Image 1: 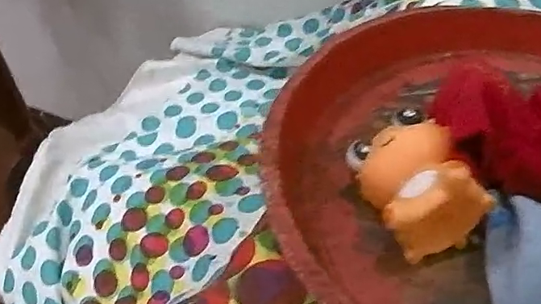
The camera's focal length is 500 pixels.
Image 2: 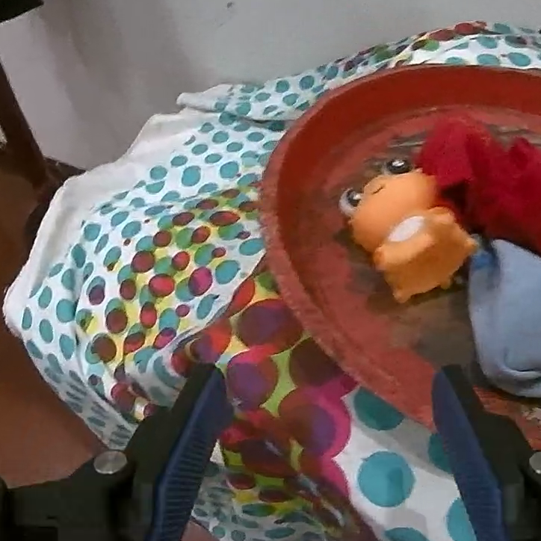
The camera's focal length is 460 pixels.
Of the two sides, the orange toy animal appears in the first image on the right.
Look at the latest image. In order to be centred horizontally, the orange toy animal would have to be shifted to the left.
